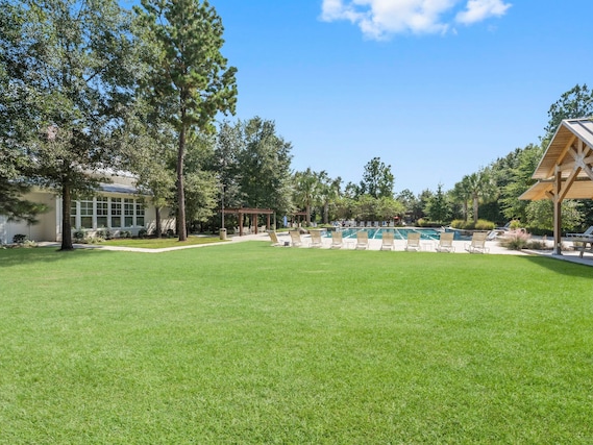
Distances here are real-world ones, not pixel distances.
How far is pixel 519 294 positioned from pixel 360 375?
5.21 meters

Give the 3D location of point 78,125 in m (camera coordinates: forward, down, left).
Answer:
(16.07, -4.21, 9.46)

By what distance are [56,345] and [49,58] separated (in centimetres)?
1430

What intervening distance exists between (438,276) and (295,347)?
6.16 m

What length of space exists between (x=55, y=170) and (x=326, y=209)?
46.1 m

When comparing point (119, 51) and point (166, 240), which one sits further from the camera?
point (166, 240)

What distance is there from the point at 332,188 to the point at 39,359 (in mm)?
56612

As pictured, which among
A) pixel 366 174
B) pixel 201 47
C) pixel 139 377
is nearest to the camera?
pixel 139 377

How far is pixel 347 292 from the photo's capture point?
7.63 meters

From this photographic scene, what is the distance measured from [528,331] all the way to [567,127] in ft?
38.3

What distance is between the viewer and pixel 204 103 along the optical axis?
23.9 metres

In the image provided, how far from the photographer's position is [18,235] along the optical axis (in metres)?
21.1

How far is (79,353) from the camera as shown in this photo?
4323 millimetres

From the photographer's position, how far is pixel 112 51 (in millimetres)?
16640

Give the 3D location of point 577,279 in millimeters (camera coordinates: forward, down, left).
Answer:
(9035, 1415, -6943)

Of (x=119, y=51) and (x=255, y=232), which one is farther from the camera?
(x=255, y=232)

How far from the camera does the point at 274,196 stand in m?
41.0

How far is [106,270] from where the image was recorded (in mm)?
11183

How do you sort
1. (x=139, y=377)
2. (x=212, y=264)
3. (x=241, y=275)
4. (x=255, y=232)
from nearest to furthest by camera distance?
(x=139, y=377)
(x=241, y=275)
(x=212, y=264)
(x=255, y=232)

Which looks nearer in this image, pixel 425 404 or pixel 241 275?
pixel 425 404

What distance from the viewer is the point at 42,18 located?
14.2 metres

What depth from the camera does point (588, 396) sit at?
10.5 ft

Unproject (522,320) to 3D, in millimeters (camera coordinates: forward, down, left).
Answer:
(5448, 1456, -3361)
